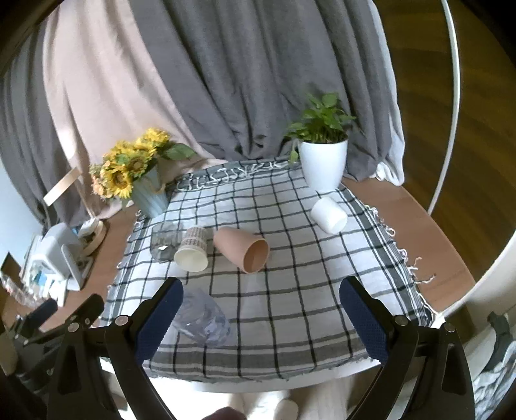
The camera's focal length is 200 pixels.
**Question:** When the white potted plant is pulled away from the pink cup at pixel <243, 249>, which side of the white potted plant goes last, left or right?
[a] left
[b] right
**Answer:** [a]

**Question:** Which edge should a side-to-side scan start from, right or left, if the white potted plant is meant to come after the pink cup at pixel <243, 249>?
[a] right
[b] left
**Answer:** [b]

**Question:** If the image were displayed upside down on a monitor, which of the pink cup at pixel <243, 249> or the white potted plant would a viewer see further down the screen?
[a] the white potted plant
[b] the pink cup
**Answer:** [a]

